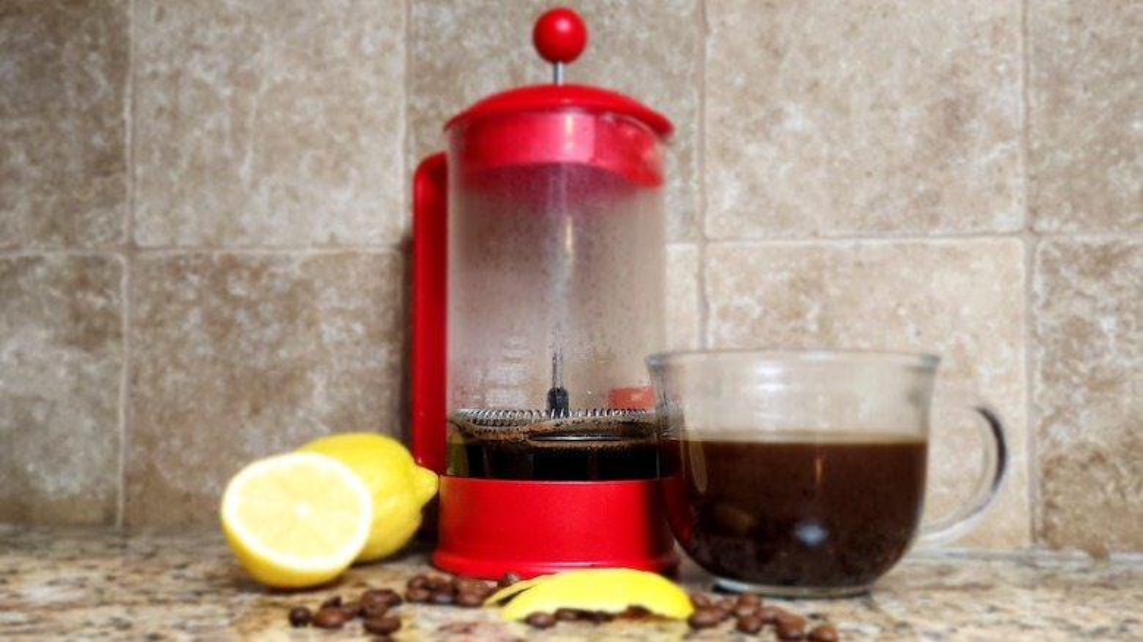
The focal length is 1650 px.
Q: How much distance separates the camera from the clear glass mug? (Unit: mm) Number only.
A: 579
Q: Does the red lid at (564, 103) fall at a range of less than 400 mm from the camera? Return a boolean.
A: false
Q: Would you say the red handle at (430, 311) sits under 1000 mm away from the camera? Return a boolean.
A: true
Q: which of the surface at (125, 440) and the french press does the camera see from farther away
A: surface at (125, 440)
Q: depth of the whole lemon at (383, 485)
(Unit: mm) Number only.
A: 655
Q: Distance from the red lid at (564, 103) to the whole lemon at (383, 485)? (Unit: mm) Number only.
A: 167
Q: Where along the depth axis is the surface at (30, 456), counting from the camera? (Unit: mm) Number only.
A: 776
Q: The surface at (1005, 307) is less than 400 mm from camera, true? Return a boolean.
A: false
